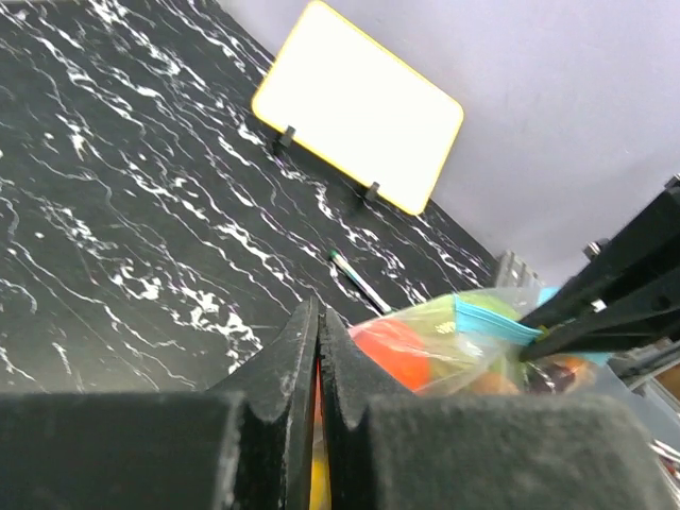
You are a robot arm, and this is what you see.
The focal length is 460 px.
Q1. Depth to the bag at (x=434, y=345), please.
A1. approx. 11.1in

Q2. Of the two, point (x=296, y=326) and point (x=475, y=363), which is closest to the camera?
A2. point (x=296, y=326)

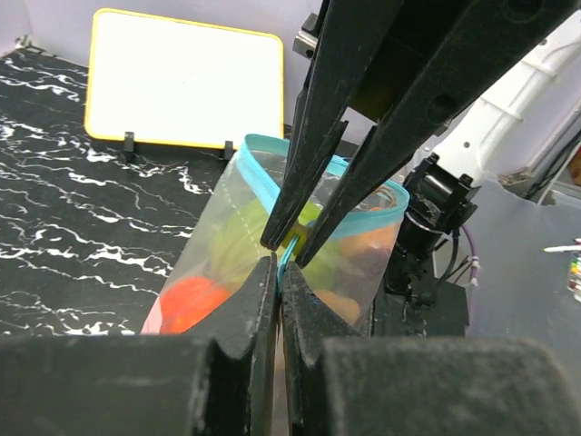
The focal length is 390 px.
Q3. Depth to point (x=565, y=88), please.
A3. approx. 25.7in

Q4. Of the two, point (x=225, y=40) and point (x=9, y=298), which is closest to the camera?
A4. point (x=9, y=298)

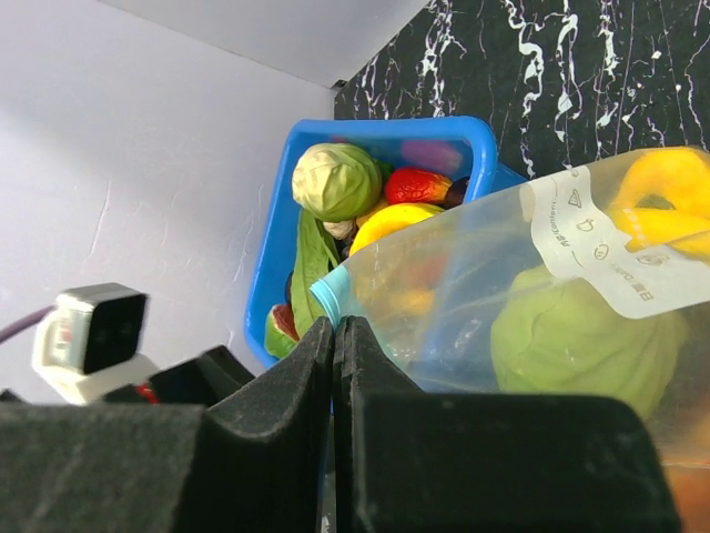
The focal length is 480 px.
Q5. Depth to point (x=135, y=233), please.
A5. approx. 25.3in

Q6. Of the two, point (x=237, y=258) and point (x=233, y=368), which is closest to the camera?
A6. point (x=233, y=368)

